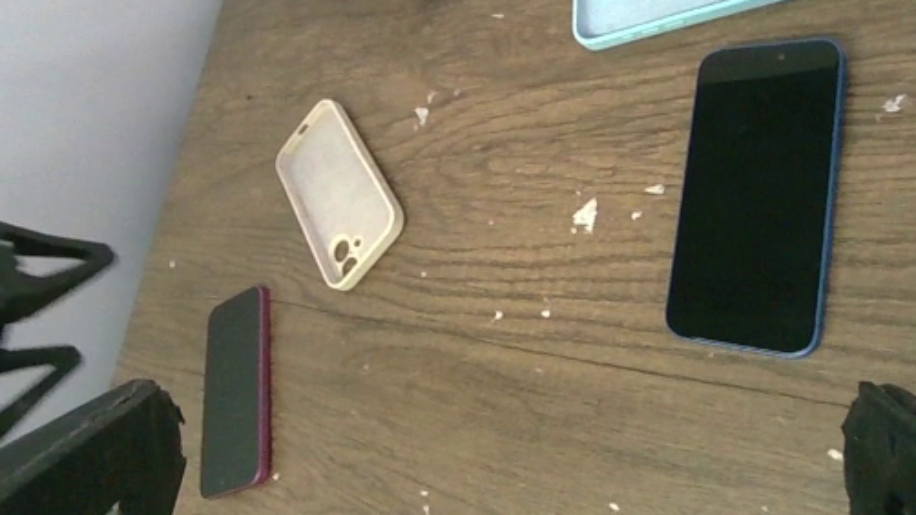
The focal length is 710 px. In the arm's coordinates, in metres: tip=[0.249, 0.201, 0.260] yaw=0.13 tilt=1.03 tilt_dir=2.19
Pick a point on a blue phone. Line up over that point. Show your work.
Blue phone: pixel (749, 278)
Where the gripper would land: (902, 468)
Error right in the image ~ -0.046 m
Error up in the image ~ 0.081 m
Image right, in the arm's axes = (cos(yaw), sin(yaw)) = (cos(0.13), sin(0.13)) = (0.992, 0.130)
Image up, in the arm's axes = (-sin(yaw), cos(yaw)) = (-0.130, 0.992)
Move = error right * image right + error up * image up = -0.046 * (0.992, 0.130) + 0.081 * (-0.130, 0.992) = (-0.056, 0.074) m
New position = tip + move = (0.249, 0.201) + (-0.056, 0.074) = (0.193, 0.275) m
Length of the move = sqrt((-0.056)**2 + 0.074**2) = 0.093 m
Lined up before moving (within 0.02 m)? 0.093 >= 0.02, so no
